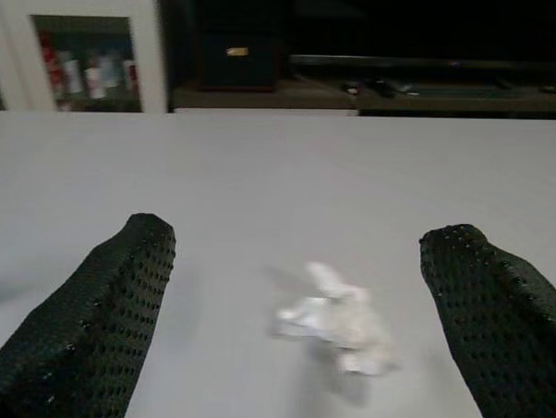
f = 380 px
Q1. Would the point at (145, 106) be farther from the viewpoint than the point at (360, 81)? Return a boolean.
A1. false

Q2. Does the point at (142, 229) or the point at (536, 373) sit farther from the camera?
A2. the point at (142, 229)

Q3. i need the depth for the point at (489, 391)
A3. 7.5 cm

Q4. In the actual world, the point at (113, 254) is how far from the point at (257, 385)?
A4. 15.9 cm

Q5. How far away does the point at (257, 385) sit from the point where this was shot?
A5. 20.6 cm

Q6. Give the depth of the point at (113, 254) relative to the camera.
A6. 7.6 cm

